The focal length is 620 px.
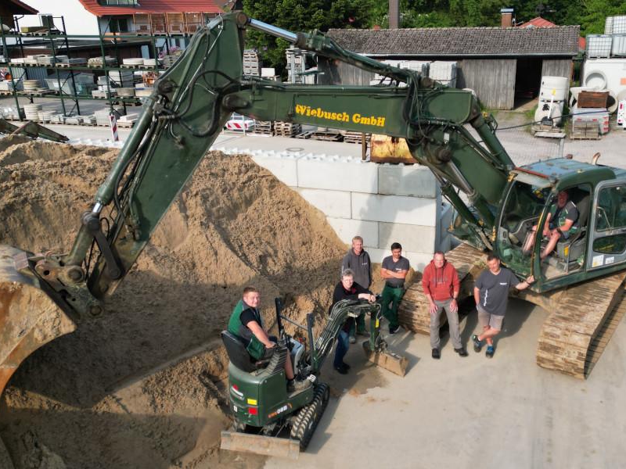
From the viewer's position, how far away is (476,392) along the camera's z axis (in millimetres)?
7783

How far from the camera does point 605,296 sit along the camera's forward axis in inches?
335

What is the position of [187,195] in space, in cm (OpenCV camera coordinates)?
(-211, -66, 1039)

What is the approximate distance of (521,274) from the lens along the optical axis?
844cm

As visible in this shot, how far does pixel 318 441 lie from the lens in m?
6.97

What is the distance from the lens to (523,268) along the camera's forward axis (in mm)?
8459

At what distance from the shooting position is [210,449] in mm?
6918

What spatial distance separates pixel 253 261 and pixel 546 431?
16.3 ft

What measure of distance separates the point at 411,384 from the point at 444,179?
110 inches

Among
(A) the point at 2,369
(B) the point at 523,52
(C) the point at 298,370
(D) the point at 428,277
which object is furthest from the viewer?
(B) the point at 523,52

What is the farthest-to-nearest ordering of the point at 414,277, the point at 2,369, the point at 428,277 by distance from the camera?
the point at 414,277, the point at 428,277, the point at 2,369

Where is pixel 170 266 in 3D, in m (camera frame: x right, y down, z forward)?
(-2.07, 0.46, 9.00)

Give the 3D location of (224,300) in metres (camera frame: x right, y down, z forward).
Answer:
(-1.27, 0.96, 8.96)

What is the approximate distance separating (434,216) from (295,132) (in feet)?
33.3

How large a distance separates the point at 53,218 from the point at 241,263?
2825 mm

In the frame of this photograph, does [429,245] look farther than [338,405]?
Yes

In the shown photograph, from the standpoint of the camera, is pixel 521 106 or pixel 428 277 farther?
pixel 521 106

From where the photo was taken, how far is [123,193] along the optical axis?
6.04m

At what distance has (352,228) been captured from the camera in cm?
1108

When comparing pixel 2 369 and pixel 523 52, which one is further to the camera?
pixel 523 52

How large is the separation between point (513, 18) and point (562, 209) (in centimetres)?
3327

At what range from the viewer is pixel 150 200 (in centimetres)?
616

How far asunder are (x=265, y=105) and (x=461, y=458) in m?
4.35
